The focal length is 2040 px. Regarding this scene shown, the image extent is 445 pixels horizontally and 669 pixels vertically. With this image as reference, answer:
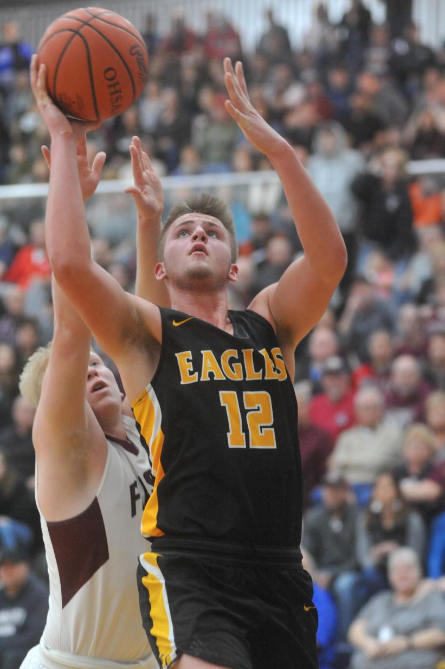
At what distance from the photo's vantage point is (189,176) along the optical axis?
24.9 m

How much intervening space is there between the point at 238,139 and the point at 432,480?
1071 centimetres

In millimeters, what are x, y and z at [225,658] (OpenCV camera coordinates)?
(8, 984, 6203)

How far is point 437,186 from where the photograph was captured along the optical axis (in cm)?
2112

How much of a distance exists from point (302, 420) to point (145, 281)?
31.9ft

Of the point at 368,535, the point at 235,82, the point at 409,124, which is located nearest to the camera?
the point at 235,82

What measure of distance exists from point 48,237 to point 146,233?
5.55ft

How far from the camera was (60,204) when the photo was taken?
6875 millimetres

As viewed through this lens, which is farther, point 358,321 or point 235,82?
point 358,321

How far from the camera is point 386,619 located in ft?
48.5

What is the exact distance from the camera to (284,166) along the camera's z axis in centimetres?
733

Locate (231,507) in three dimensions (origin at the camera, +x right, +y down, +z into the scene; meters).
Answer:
(0.03, 0.56, 6.66)

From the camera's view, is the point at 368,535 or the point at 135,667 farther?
the point at 368,535

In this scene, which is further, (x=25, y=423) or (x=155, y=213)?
(x=25, y=423)

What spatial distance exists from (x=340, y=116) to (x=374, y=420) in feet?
28.6

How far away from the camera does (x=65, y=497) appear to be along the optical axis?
780 cm

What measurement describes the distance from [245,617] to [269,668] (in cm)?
24

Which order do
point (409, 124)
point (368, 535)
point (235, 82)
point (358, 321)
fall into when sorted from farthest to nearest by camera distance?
point (409, 124), point (358, 321), point (368, 535), point (235, 82)

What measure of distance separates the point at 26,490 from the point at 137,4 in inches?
961

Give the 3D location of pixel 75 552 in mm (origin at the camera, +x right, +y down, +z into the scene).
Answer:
(-560, 830, 7788)

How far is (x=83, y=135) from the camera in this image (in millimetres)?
7569

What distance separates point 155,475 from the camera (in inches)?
272

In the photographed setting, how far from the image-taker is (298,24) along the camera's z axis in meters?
39.5
